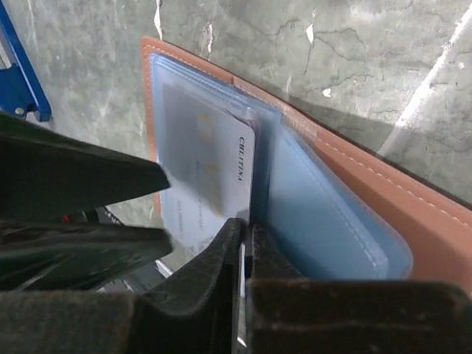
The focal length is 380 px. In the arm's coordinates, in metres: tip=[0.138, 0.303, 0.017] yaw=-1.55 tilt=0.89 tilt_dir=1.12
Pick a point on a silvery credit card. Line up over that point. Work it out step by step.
Silvery credit card: pixel (207, 162)
Going straight down, the gripper lands at: (267, 216)
Offset right in the image: about -0.025 m
Offset up in the image: about 0.019 m
Image right, in the arm's axes = (cos(yaw), sin(yaw)) = (cos(-1.55), sin(-1.55)) = (0.021, -1.000)
Image up, in the arm's axes = (-sin(yaw), cos(yaw)) = (1.000, 0.021)
Move = offset right * image right + offset up * image up = -0.025 * (0.021, -1.000) + 0.019 * (1.000, 0.021) = (0.018, 0.025) m
New position = tip + move = (0.138, 0.303) + (0.018, 0.025) = (0.156, 0.328) m
Length of the move = sqrt(0.018^2 + 0.025^2) = 0.031 m
Already lined up (within 0.02 m)? 0.031 >= 0.02, so no
